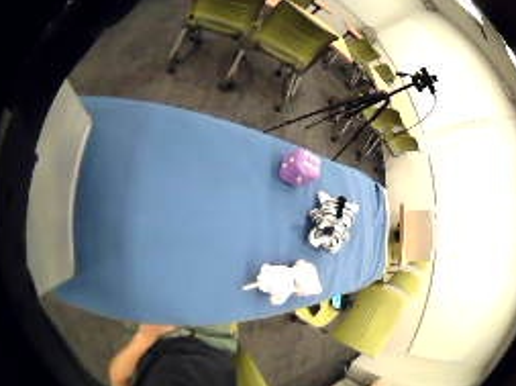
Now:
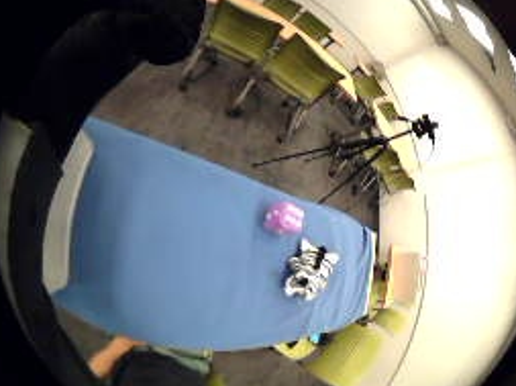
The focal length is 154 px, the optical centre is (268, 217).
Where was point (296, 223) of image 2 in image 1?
[314, 169]
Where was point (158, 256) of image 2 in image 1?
[172, 217]
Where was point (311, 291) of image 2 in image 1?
[336, 240]
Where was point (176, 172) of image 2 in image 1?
[182, 130]
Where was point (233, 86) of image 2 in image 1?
[222, 62]
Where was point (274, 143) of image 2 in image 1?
[272, 112]
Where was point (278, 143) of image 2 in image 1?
[276, 112]
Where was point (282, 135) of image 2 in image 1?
[279, 103]
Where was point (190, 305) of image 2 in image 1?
[212, 268]
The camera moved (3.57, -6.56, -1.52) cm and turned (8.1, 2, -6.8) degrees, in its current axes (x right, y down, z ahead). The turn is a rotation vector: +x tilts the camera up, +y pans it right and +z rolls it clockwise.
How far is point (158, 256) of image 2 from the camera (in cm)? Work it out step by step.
Match in image 1: (172, 217)
Lens distortion: too large to triangulate
Depth ≈ 27.0 cm
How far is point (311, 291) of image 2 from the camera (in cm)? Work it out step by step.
Match in image 1: (336, 240)
Lens distortion: too large to triangulate
Depth ≈ 38.3 cm
